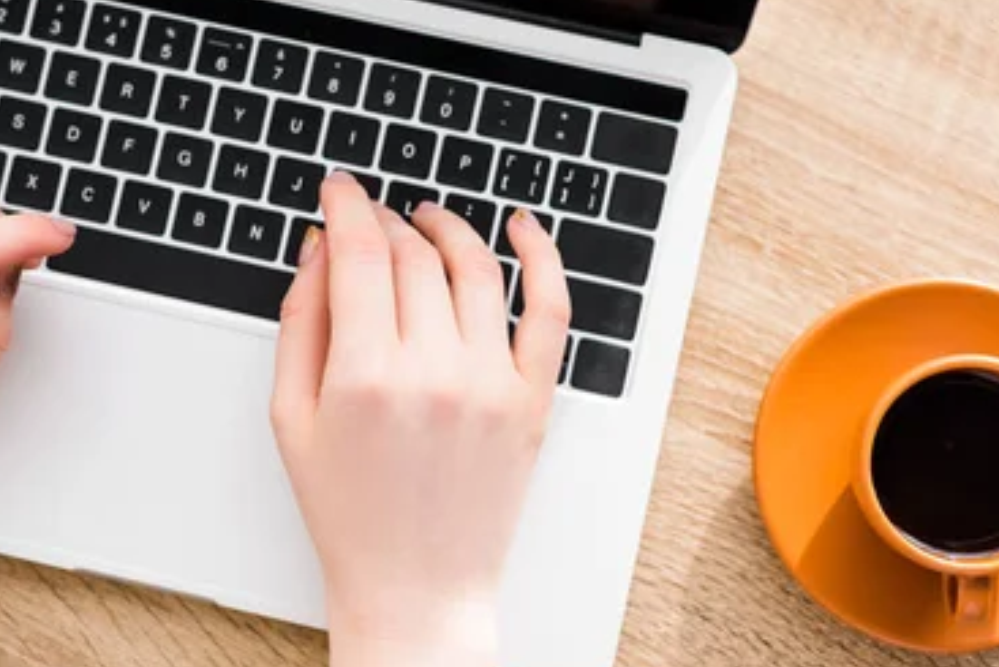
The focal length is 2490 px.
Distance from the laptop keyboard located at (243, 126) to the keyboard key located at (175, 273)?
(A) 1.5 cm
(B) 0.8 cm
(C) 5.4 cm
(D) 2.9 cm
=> (C) 5.4 cm
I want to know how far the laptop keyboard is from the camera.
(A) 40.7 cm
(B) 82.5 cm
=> (B) 82.5 cm
